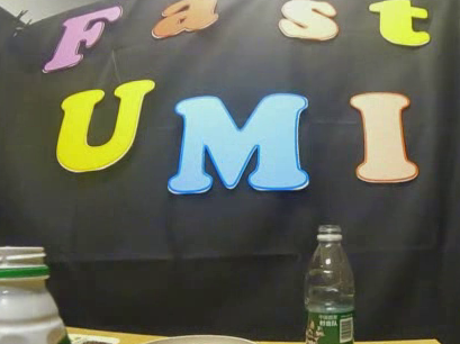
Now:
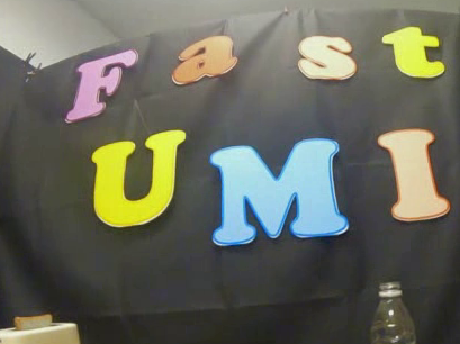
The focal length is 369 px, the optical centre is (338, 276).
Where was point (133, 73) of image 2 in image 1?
[115, 27]
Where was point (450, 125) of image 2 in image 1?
[428, 92]
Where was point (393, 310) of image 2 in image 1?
[331, 258]
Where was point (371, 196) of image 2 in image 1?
[336, 154]
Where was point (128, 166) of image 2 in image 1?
[94, 113]
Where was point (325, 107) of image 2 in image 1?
[300, 65]
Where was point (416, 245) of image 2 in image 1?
[378, 208]
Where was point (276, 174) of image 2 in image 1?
[239, 126]
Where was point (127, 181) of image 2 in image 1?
[91, 127]
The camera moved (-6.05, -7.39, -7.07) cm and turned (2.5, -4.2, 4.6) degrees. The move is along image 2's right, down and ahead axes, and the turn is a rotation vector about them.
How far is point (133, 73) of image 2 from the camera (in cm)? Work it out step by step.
Match in image 1: (115, 27)
Lens distortion: too large to triangulate
Depth by eye ~ 104.3 cm
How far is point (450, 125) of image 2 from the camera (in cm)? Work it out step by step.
Match in image 1: (428, 92)
Lens distortion: too large to triangulate
Depth by eye ~ 100.0 cm
